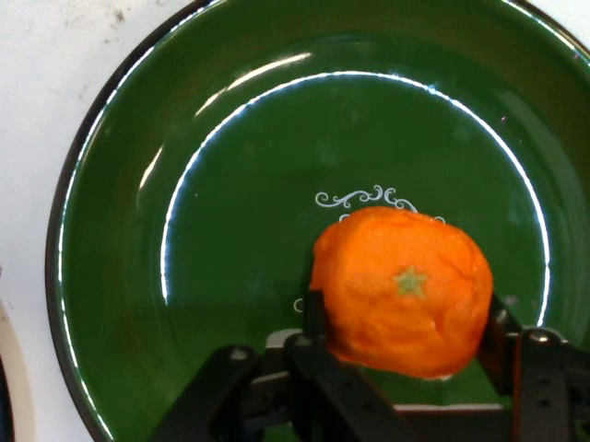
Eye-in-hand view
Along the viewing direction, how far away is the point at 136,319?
Around 212mm

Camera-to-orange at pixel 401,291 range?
Around 157mm

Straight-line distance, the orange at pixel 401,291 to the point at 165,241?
Around 104mm

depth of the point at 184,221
Around 223mm

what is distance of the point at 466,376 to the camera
Around 223mm

